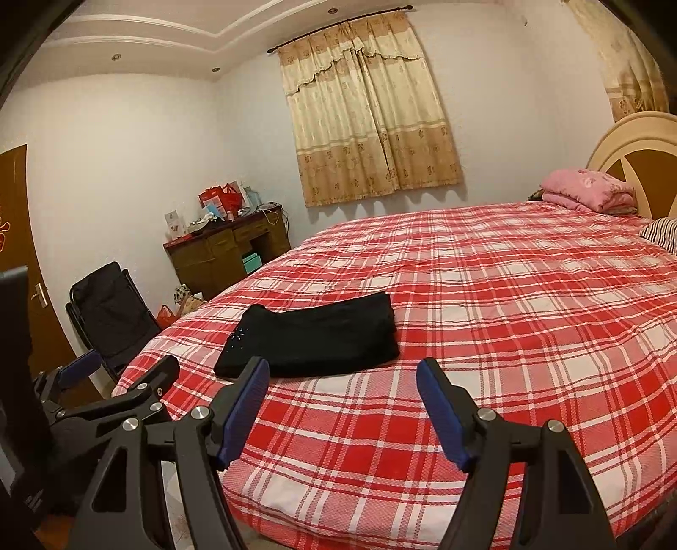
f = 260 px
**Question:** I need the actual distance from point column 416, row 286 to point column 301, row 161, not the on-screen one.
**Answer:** Estimated: 224cm.

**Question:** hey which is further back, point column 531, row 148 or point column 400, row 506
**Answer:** Point column 531, row 148 is more distant.

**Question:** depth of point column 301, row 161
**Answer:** 230cm from the camera.

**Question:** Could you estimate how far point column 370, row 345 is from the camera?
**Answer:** Estimated at 33cm.

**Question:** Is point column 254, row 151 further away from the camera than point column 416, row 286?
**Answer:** yes

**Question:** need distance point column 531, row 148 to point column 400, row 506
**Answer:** Estimated: 258cm.

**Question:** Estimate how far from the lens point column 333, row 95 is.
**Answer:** I'd say 191cm.

